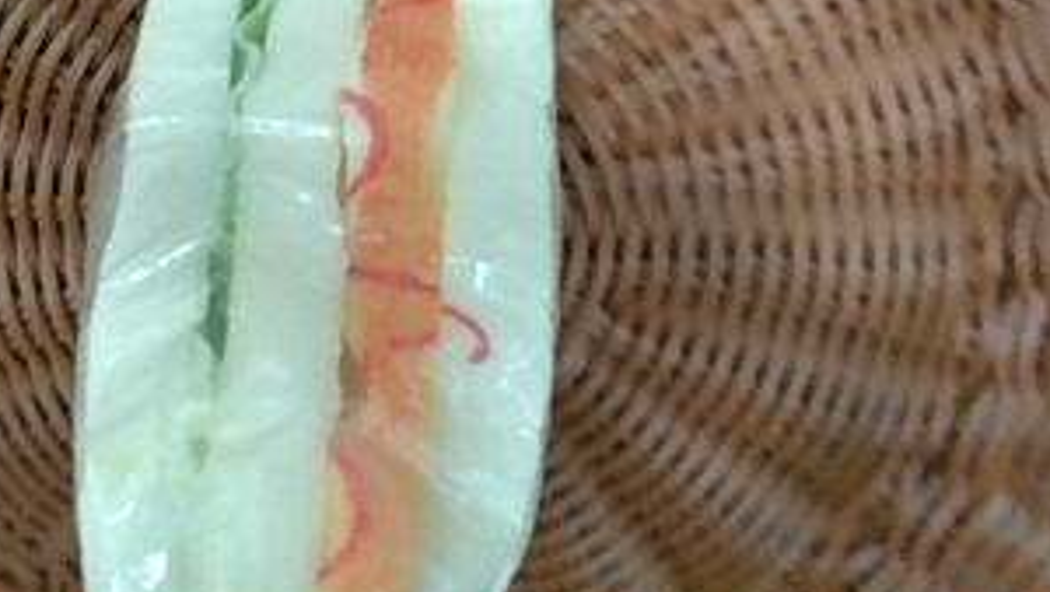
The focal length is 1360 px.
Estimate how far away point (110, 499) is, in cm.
14.1
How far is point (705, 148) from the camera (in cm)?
24.2
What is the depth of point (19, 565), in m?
0.28
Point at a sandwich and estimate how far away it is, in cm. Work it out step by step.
Position in the image: (323, 373)
Edge pixels: (78, 386), (546, 415)
Apparent size = sqrt((546 - 78)**2 + (415 - 386)**2) = 469 px
Real size ~ 5.1 cm
Depth = focal length * real size / apparent size = 1360 * 5.1 / 469 = 14.8 cm
